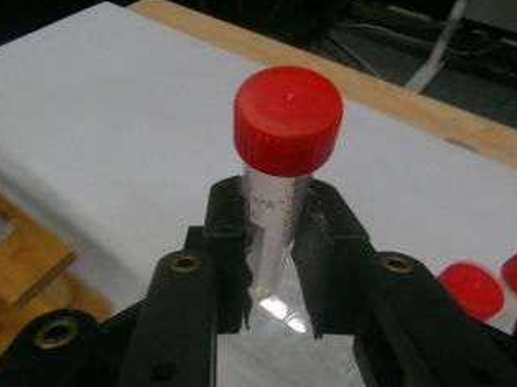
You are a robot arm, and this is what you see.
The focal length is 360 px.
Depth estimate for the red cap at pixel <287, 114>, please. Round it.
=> Approximately 5 cm
